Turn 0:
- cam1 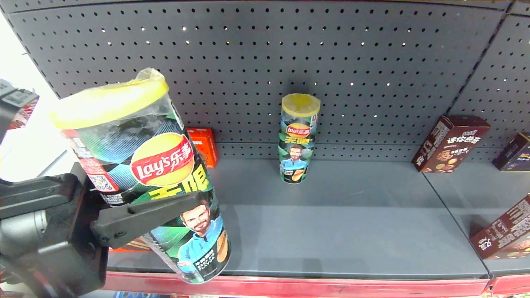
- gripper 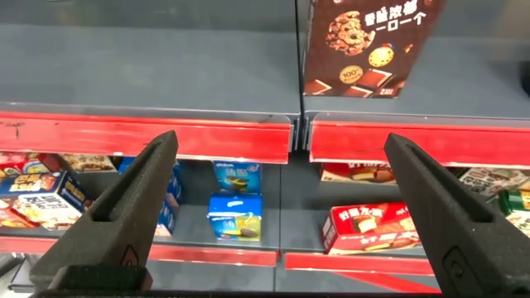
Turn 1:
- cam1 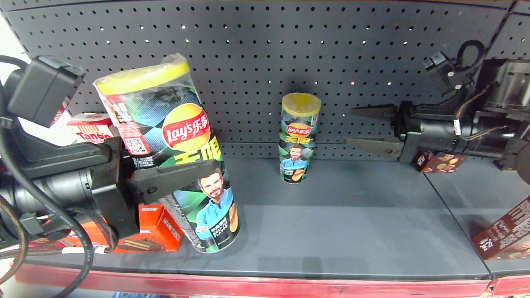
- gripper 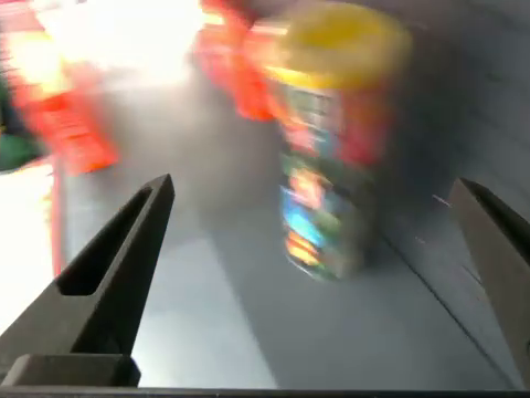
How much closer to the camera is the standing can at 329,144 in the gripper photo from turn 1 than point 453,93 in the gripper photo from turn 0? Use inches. 1.7 in
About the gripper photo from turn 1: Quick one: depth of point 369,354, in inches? 10.8 in
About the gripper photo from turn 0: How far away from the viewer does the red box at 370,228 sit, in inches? 19.0 in
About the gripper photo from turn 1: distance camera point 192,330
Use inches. 11.5 in
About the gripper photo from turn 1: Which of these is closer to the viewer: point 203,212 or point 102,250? Point 102,250
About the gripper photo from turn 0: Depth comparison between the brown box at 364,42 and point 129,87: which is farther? Point 129,87
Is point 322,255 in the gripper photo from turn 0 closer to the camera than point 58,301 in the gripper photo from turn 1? No
